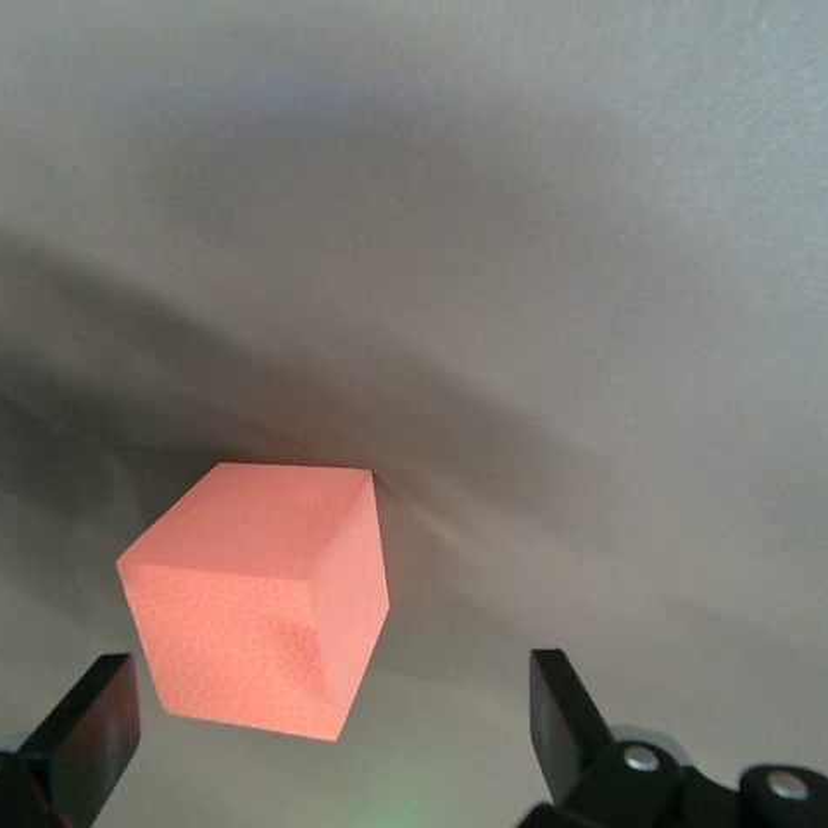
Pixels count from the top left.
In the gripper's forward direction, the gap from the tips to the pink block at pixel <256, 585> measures 0.5 in.
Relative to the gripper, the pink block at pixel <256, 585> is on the left.
